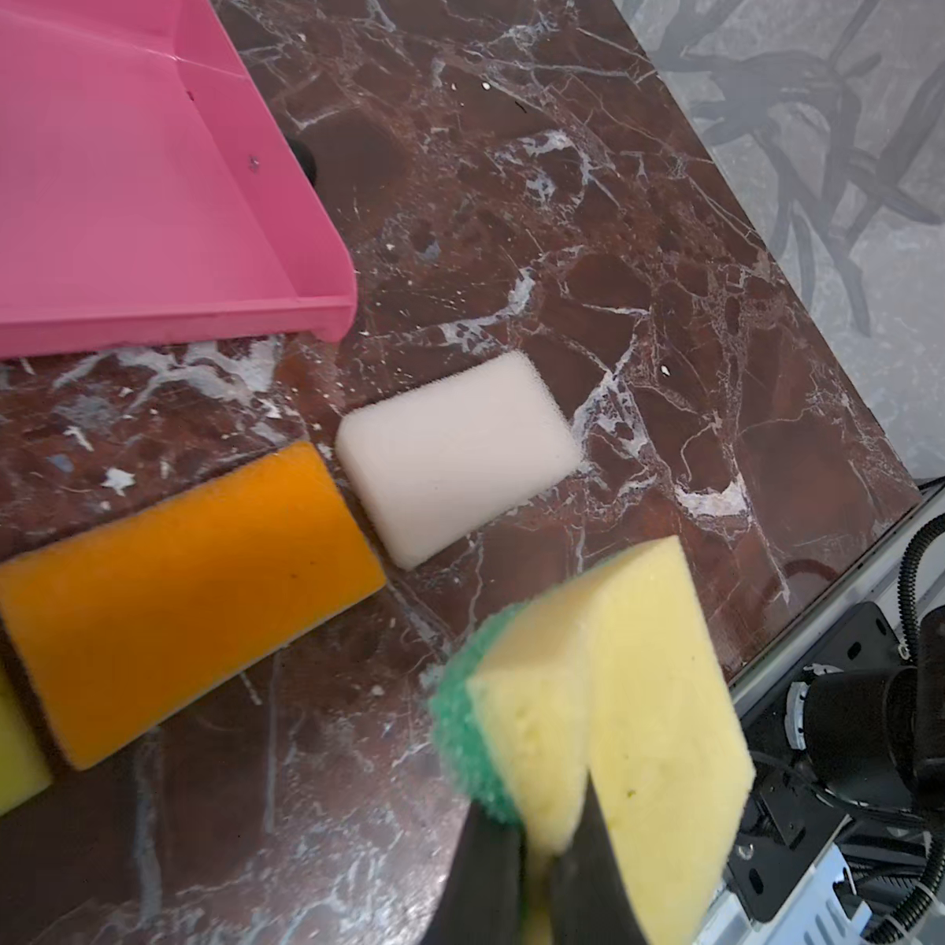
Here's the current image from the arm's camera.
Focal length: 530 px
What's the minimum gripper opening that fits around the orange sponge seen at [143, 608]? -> About 68 mm.
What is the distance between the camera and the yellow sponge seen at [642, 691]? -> Maybe 114 mm.
